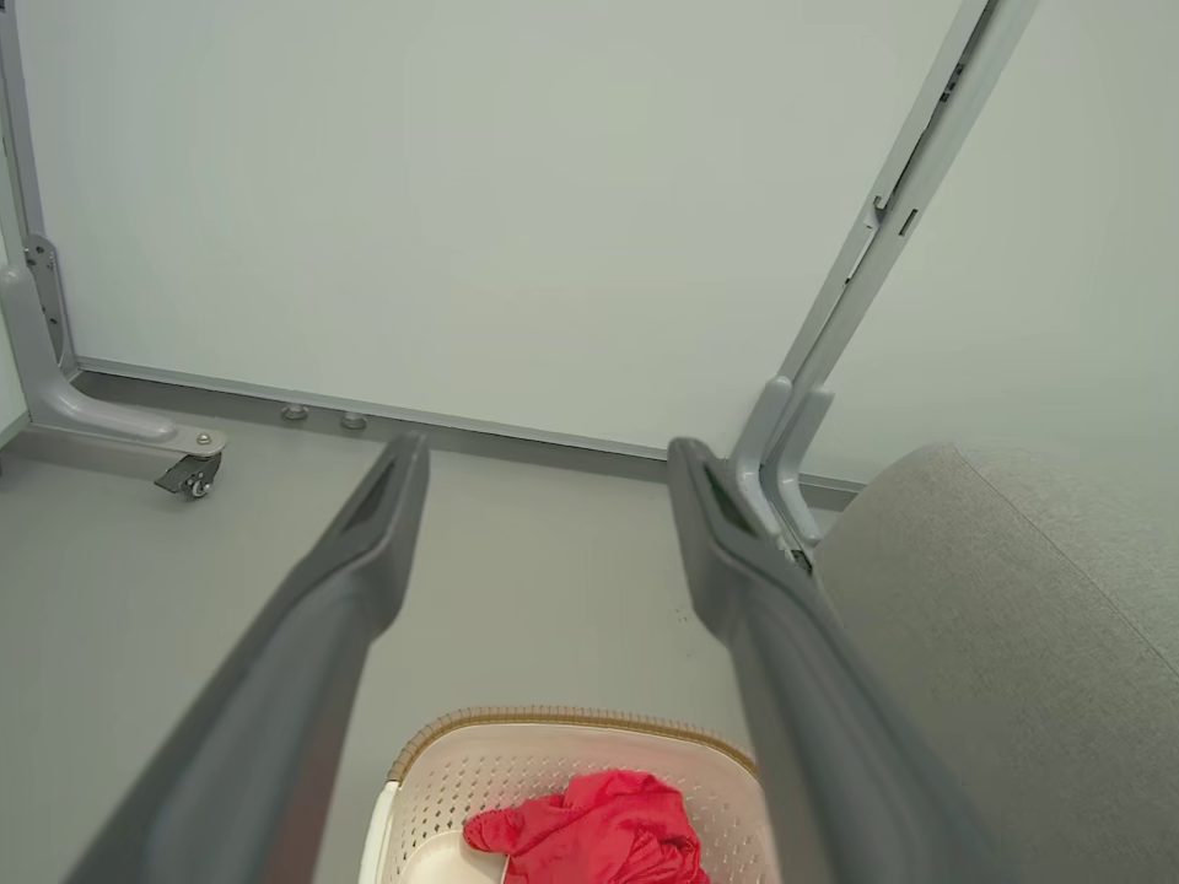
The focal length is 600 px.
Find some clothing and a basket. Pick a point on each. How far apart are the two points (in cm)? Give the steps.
Clothing: at (603, 833), depth: about 42.7 cm
Basket: at (494, 756), depth: about 45.8 cm
Difference in the image plane: about 8.9 cm
Depth difference = 45.8 - 42.7 = 3.1 cm
Distance = sqrt(difference in the image plane^2 + depth difference^2) = sqrt(8.9^2 + 3.1^2) = 9.4 cm
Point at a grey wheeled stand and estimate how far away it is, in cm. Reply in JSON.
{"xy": [63, 409], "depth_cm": 65.1}
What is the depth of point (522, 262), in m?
0.739
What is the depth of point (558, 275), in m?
0.753
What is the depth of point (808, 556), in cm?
82.1
